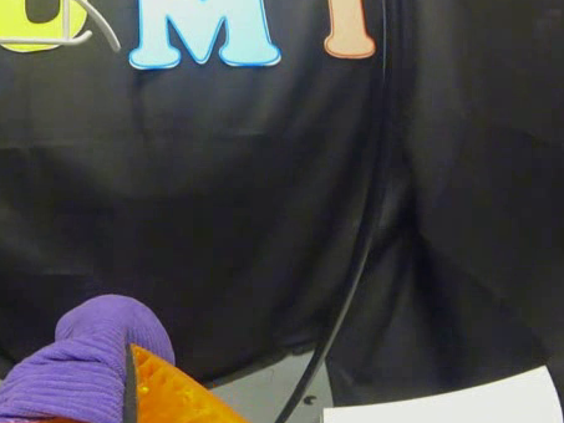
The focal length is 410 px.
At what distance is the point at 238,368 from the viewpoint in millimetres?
1247

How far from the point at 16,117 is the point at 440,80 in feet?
3.708

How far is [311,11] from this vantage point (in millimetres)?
928

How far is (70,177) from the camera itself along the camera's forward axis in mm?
857

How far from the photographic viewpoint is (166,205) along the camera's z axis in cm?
94.5

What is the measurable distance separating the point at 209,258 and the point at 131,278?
0.215m

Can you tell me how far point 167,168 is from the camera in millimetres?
918

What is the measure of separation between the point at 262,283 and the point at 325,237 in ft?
0.772

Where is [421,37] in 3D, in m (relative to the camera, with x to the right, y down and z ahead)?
(0.448, -0.513, 1.003)

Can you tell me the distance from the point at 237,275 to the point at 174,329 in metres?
0.252

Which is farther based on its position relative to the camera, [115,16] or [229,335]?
[229,335]

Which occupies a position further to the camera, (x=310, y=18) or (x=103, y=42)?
(x=310, y=18)

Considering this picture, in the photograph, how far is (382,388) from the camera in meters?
1.170

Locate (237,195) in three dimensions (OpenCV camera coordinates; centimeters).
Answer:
(-11.3, -4.4, 100.5)

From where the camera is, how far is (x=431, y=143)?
106.8 centimetres

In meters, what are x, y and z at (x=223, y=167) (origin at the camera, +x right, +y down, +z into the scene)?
(-0.142, -0.122, 0.966)

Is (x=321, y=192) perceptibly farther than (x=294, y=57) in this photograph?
Yes

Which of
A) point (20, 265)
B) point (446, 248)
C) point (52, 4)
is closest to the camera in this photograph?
point (52, 4)

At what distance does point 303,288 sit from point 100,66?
92.1cm

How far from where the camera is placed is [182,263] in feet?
3.320

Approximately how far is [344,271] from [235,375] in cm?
50.5

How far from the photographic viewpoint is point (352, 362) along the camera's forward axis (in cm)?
127.9

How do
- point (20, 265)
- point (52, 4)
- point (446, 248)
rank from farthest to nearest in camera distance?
1. point (446, 248)
2. point (20, 265)
3. point (52, 4)
